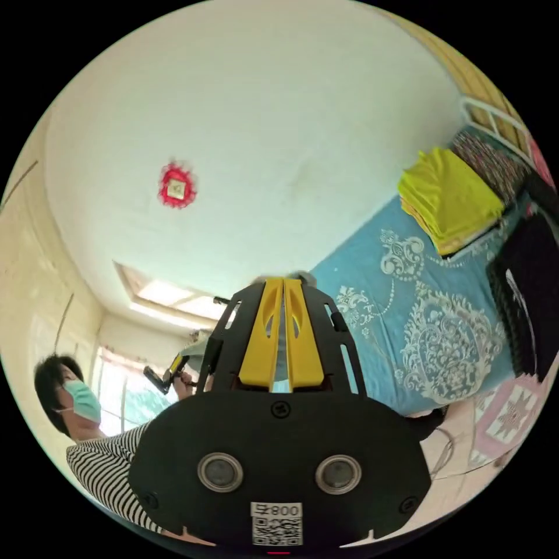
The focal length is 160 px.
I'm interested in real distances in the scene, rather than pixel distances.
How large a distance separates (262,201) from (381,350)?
37.61 inches

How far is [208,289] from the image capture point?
1.570m

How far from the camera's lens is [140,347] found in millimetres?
2616

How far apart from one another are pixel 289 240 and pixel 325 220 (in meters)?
0.265

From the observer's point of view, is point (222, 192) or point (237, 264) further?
point (237, 264)

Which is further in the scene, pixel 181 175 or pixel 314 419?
pixel 181 175

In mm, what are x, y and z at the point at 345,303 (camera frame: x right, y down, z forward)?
(372, 103, 915)

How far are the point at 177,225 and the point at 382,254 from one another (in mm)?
1265

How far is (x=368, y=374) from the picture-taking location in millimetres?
650

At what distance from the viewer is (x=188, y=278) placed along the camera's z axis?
4.697 feet

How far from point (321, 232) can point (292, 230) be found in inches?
7.23

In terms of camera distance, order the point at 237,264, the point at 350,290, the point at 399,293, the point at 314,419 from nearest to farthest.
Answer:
the point at 314,419 → the point at 399,293 → the point at 350,290 → the point at 237,264

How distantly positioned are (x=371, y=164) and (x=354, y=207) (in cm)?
26.3

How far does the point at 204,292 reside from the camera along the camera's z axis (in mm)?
1616

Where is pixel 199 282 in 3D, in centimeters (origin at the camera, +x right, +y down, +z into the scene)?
(-79.8, -3.2, 146.8)

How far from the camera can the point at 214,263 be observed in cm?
123.8

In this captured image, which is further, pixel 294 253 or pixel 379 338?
pixel 294 253

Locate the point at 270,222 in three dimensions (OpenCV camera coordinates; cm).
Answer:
(-6.7, -37.1, 92.4)

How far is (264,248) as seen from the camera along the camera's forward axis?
1.097 meters

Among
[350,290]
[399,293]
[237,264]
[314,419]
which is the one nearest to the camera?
[314,419]

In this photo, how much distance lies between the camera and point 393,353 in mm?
584

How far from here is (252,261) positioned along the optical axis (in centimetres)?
120.6

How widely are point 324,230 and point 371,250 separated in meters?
0.308
